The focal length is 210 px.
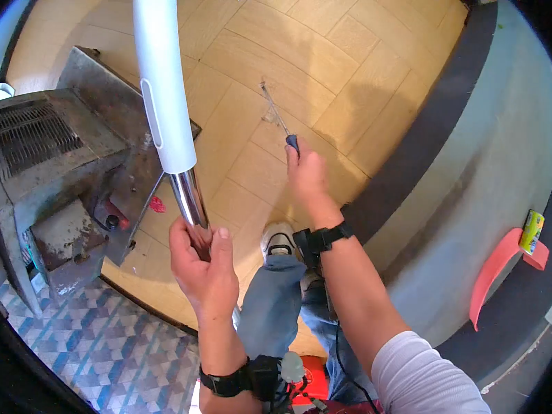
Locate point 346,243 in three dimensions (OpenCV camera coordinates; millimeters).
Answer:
(107, 55, 304)

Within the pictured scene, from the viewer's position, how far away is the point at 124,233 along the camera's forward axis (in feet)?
1.688

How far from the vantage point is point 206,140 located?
529 millimetres

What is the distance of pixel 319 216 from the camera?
339 mm

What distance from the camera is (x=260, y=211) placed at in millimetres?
614

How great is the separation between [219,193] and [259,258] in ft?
0.818

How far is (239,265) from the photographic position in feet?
2.258

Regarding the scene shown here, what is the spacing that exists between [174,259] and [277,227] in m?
0.421

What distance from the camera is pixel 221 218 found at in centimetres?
62.9

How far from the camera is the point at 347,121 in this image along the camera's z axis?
1.647 ft

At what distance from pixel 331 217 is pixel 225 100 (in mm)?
394

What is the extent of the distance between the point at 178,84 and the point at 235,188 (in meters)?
0.479

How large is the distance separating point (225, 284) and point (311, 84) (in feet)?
1.624

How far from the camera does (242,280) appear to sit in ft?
2.358

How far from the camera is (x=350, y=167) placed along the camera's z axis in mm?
550

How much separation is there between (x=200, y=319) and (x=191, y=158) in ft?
0.552

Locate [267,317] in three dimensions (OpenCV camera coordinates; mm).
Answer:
(-15, 219, 378)

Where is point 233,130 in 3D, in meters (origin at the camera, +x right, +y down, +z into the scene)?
(-0.109, -0.200, 0.520)
